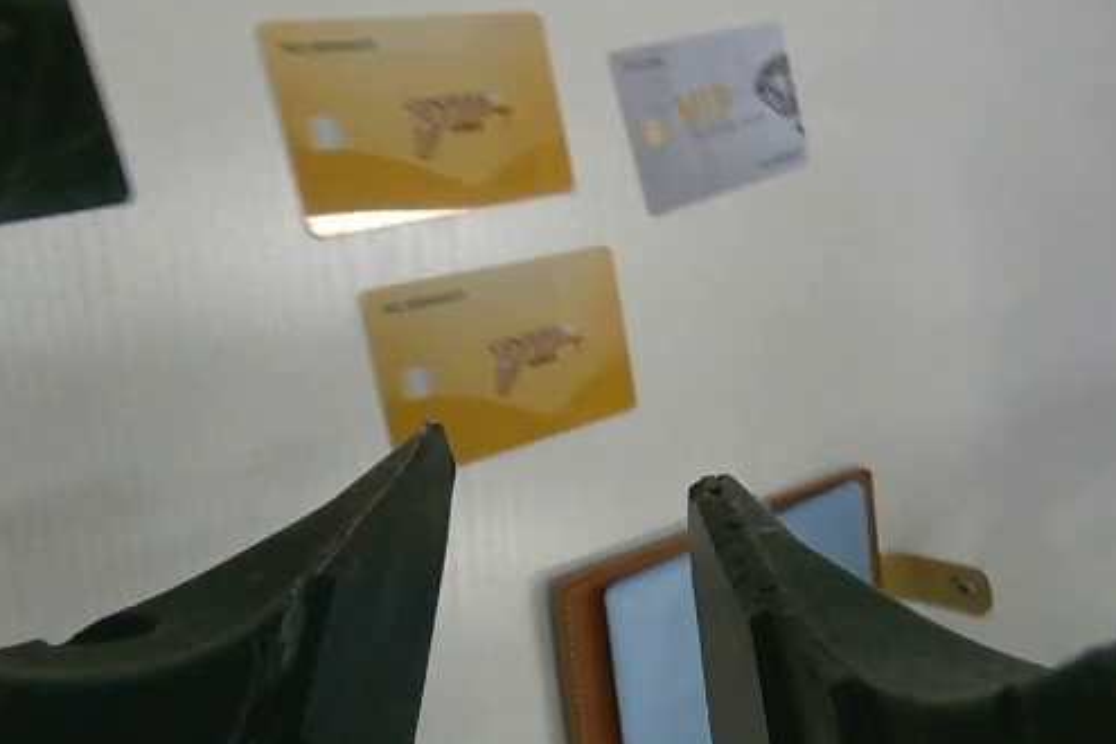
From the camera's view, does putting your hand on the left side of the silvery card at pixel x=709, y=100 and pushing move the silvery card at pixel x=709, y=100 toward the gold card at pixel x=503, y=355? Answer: no
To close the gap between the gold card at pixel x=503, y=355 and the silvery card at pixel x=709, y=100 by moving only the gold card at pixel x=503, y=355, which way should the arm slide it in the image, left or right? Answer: right
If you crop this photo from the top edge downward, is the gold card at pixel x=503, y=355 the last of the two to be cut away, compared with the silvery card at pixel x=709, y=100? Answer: yes
